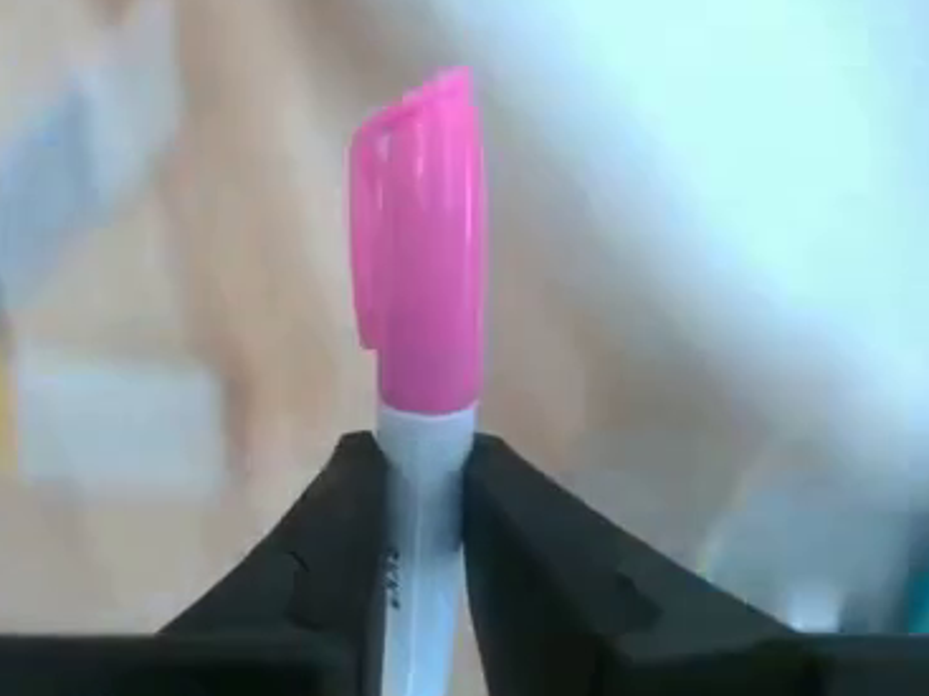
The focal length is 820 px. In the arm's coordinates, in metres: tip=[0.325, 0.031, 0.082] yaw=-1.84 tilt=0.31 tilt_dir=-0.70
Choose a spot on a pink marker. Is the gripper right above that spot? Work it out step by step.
Pink marker: pixel (418, 244)
Spot straight below the gripper: (334, 367)
Gap right in the picture ≈ -0.005 m (as if seen from straight overhead; perspective puts the point's pixel right of the landing spot)
Gap up in the picture ≈ 0.029 m
Picture right, in the arm's axes = (cos(yaw), sin(yaw)) = (cos(-1.84), sin(-1.84)) = (-0.266, -0.964)
Picture up, in the arm's axes = (-sin(yaw), cos(yaw)) = (0.964, -0.266)
Move = gap right × picture right + gap up × picture up = -0.005 × (-0.266, -0.964) + 0.029 × (0.964, -0.266) = (0.029, -0.003) m
New position = tip + move = (0.325, 0.031) + (0.029, -0.003) = (0.354, 0.028) m
Distance to move = √(0.029² + (-0.003)²) = 0.029 m
Lined up (within 0.02 m)? 0.029 ≥ 0.02, so no
